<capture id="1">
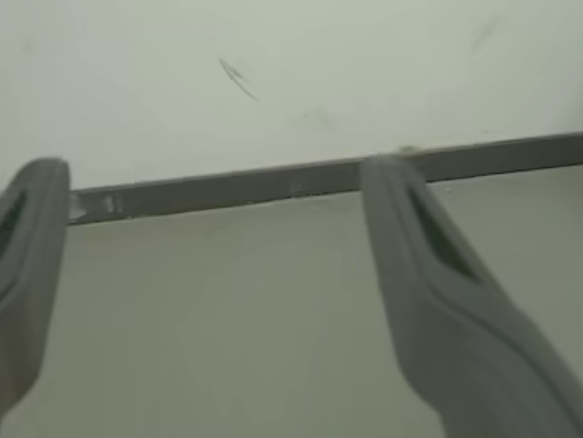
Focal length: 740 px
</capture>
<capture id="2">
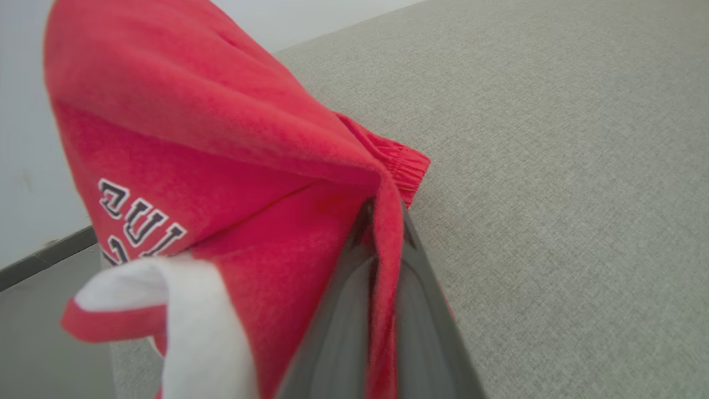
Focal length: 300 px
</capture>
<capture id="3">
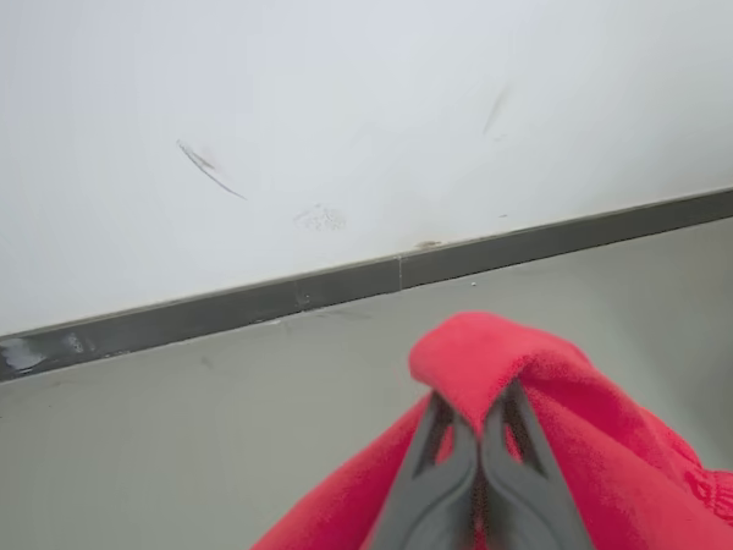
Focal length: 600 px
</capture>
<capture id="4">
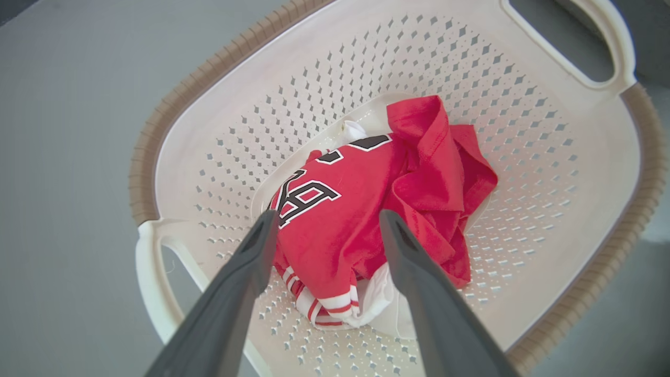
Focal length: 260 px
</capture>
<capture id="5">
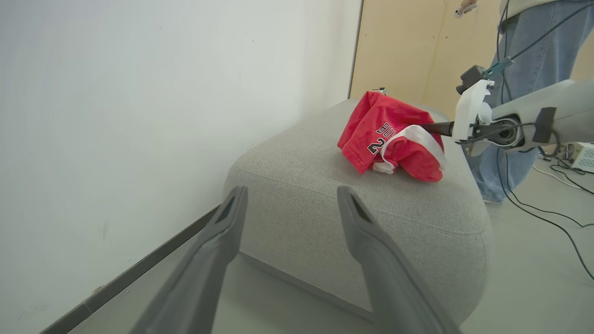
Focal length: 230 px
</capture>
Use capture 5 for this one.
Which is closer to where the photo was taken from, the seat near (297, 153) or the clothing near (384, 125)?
clothing
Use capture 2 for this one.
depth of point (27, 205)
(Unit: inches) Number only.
21.8
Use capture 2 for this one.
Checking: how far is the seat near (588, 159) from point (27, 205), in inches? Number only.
33.1
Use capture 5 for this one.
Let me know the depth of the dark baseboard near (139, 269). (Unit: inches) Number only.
23.9
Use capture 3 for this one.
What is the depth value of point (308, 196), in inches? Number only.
23.4
